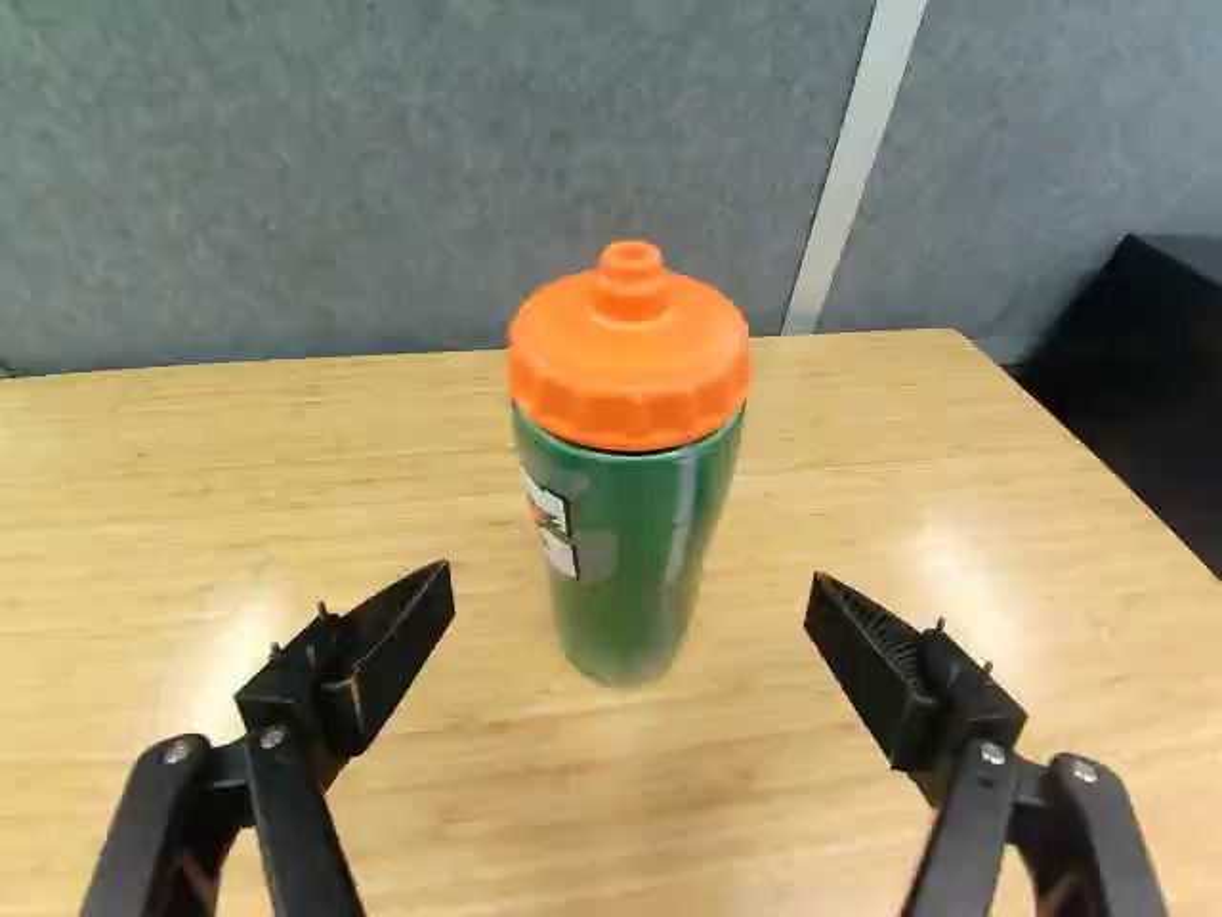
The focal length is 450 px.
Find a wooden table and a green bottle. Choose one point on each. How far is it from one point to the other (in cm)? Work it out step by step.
Wooden table: pixel (249, 478), depth ~ 33.8 cm
Green bottle: pixel (629, 554), depth ~ 14.3 cm
Difference in the image plane ~ 28.8 cm
Depth difference = 33.8 - 14.3 = 19.5 cm
Distance = sqrt(difference in the image plane**2 + depth difference**2) = sqrt(28.8**2 + 19.5**2) = 34.8 cm
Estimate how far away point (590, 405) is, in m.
0.103
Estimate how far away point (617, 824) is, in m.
0.207
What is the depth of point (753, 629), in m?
0.273
